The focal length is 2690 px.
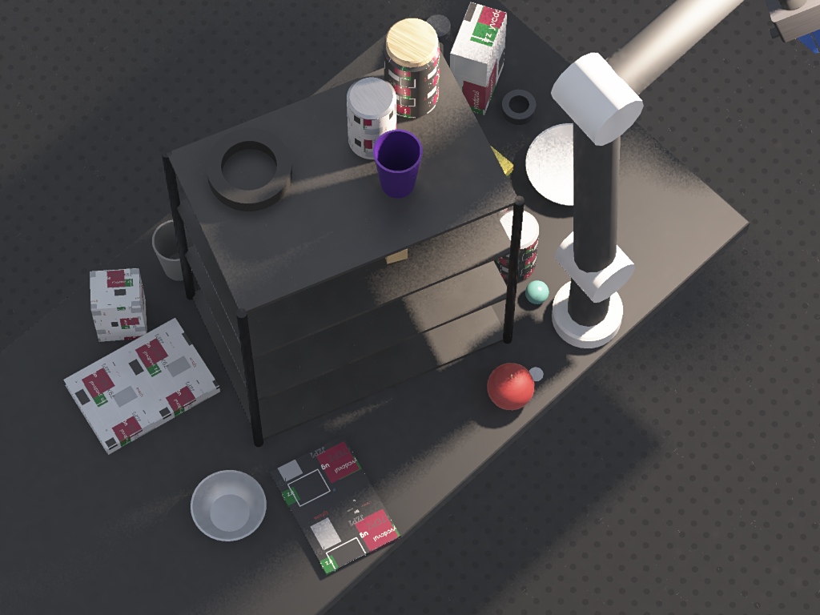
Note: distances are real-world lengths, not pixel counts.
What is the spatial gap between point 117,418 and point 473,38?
0.79m

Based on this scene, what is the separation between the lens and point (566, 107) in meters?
3.41

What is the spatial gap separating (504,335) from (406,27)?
637mm

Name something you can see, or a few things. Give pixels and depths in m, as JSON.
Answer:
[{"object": "can", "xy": [369, 113], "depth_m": 3.569}, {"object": "cap", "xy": [440, 26], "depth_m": 4.280}]

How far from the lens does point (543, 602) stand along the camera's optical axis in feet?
15.53

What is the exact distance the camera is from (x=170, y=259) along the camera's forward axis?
13.209ft

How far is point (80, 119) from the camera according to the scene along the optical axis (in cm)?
513.6

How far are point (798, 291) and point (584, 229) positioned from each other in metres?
1.34

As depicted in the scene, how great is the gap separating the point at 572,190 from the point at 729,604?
0.95 m

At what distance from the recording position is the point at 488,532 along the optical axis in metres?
4.79

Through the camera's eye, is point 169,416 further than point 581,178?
Yes

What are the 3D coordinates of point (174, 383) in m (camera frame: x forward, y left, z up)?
(4.016, 0.351, -0.114)

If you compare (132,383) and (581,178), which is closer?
(581,178)

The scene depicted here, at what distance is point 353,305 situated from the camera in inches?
147.74

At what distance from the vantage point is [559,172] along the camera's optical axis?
4.19 m

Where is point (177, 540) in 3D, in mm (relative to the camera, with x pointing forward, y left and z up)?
(3936, 341, -342)

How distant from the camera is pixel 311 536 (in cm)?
392.8

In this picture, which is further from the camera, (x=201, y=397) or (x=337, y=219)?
(x=201, y=397)
